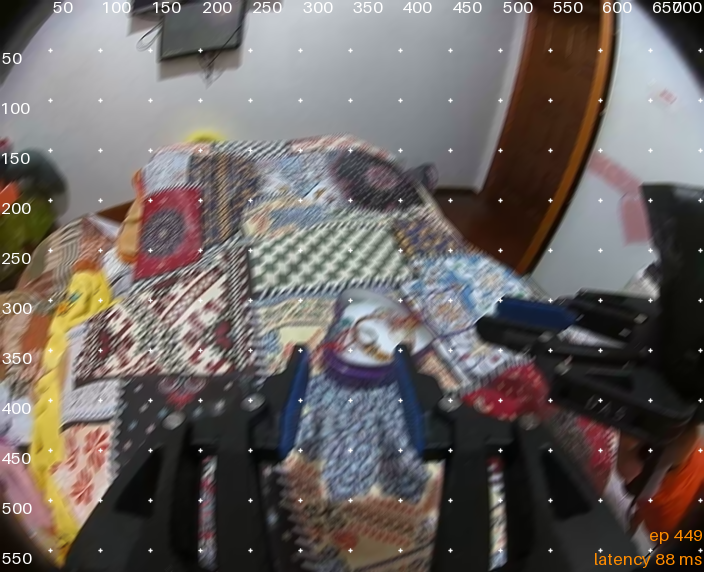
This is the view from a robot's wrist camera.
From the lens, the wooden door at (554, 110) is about 1149 millimetres away.
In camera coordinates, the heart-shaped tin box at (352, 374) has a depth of 200 millimetres.
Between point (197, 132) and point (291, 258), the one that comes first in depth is point (291, 258).
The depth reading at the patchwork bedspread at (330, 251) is 348 millimetres.
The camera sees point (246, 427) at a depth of 66 millimetres.
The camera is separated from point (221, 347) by 240 millimetres.
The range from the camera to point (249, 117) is 1122 millimetres.
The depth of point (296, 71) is 1037 millimetres.
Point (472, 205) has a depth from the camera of 2034 millimetres.
